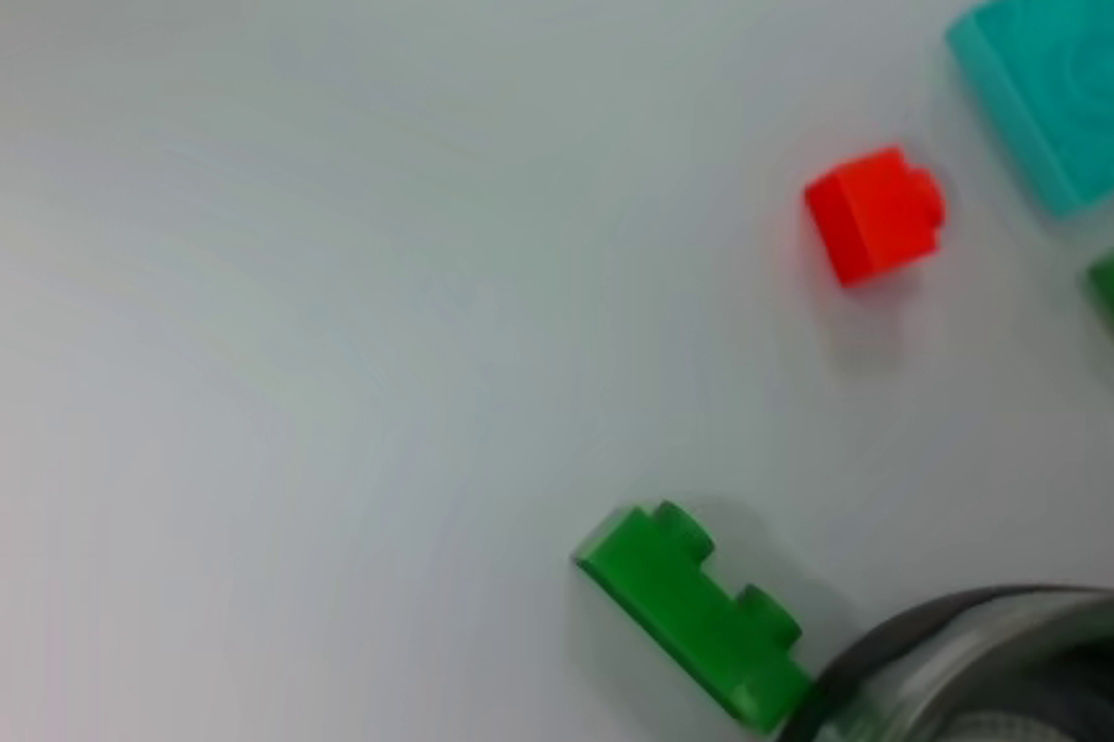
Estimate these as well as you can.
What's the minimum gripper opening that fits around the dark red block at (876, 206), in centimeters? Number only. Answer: 1.7
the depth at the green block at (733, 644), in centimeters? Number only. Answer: 20.4
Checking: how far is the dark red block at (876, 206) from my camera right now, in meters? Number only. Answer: 0.215
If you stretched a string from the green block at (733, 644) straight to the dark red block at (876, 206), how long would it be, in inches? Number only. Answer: 2.4
